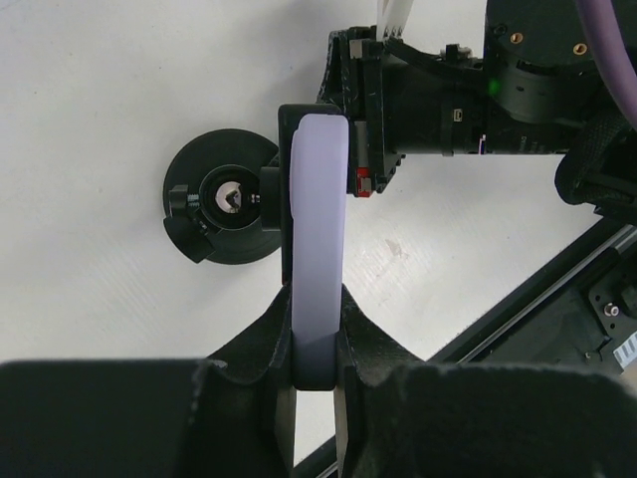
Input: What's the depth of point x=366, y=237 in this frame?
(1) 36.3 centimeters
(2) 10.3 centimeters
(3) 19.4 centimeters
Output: (1)
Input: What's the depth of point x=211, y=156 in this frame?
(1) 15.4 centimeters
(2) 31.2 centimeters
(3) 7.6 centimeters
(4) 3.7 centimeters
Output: (2)
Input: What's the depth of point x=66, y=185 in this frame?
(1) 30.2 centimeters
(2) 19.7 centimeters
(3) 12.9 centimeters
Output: (1)
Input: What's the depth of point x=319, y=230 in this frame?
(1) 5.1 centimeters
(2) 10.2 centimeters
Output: (2)
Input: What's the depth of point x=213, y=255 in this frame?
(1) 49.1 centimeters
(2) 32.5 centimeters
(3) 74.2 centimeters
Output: (2)
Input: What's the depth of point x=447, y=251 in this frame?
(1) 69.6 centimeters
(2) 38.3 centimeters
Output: (2)
